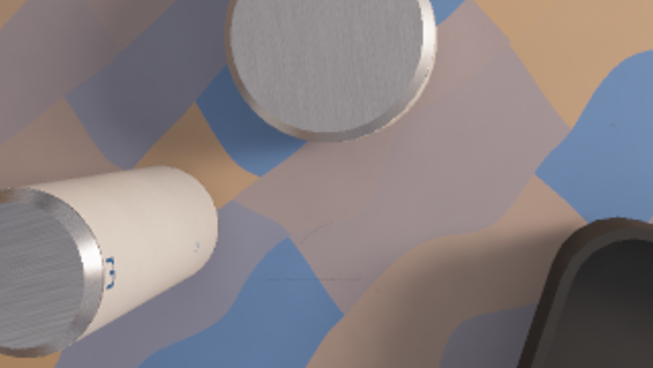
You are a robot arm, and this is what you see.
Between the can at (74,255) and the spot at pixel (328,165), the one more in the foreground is the can at (74,255).
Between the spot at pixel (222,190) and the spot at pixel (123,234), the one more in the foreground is the spot at pixel (123,234).
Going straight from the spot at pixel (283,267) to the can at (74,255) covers 14.1 cm.
